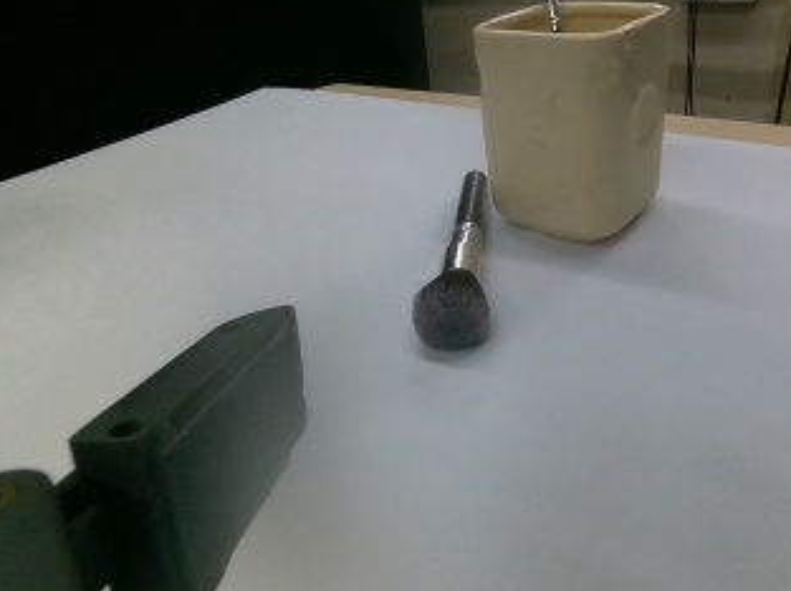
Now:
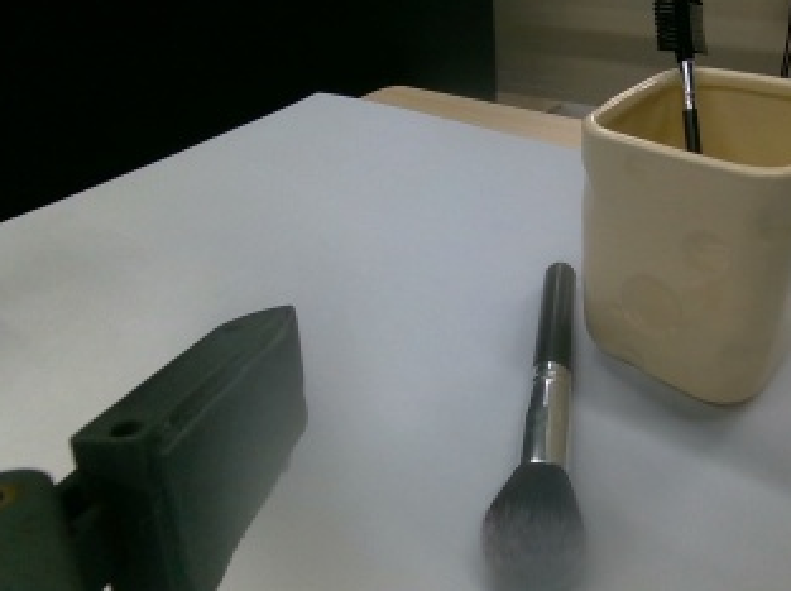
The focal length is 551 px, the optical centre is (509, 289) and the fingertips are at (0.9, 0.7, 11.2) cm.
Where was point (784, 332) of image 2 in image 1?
[633, 180]
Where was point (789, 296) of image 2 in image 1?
[629, 144]
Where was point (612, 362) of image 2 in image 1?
[515, 230]
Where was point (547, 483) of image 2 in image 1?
[460, 273]
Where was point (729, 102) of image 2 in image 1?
[583, 24]
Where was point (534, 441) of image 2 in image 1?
[453, 258]
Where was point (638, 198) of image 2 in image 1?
[512, 74]
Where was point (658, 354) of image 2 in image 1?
[545, 207]
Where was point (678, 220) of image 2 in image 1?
[540, 85]
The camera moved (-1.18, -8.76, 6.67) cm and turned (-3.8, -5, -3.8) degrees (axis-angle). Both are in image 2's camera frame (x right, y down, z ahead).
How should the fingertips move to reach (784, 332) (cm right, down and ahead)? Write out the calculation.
Same point in image 1: (633, 180)
Lens distortion: small
With the camera's turn undone = (633, 180) rotated by (3.8, 5, 3.8) degrees = (696, 149)
Disparity in y = 149 - 332 = -183 px
Pixels from centre = 149 - 289 = -140 px
Depth = (focal length * move down - pixels from centre * move ahead) / disparity = (551 * (-8.76) - (-140) * 6.67) / (-183) = (-4826.76 - (-933.8)) / (-183) = -3892.96 / (-183) = 21.3 cm
Right of the camera = (x - centre x) * depth / focal length = (784 - 509) * 21.3 / 551 = 10.6 cm
Down from the camera = (y - centre y) * depth / focal length = (332 - 289) * 21.3 / 551 = 1.7 cm
Offset = (right, down, depth) - fingertips = (10.6, 1.7, 21.3) - (0.9, 0.7, 11.2) = (9.7, 1.0, 10.1) cm
Between the fingers? no
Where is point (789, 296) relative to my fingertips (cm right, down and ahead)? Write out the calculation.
Same point in image 1: (629, 144)
Lens distortion: small
With the camera's turn undone = (629, 144) rotated by (3.8, 5, 3.8) degrees = (695, 110)
Disparity in y = 110 - 296 = -186 px
Pixels from centre = 110 - 289 = -179 px
Depth = (focal length * move down - pixels from centre * move ahead) / disparity = (551 * (-8.76) - (-179) * 6.67) / (-186) = (-4826.76 - (-1193.93)) / (-186) = -3632.83 / (-186) = 19.5 cm
Right of the camera = (x - centre x) * depth / focal length = (789 - 509) * 19.5 / 551 = 9.9 cm
Down from the camera = (y - centre y) * depth / focal length = (296 - 289) * 19.5 / 551 = 0.2 cm
Offset = (right, down, depth) - fingertips = (9.9, 0.2, 19.5) - (0.9, 0.7, 11.2) = (9.0, -0.5, 8.3) cm
Between the fingers? no
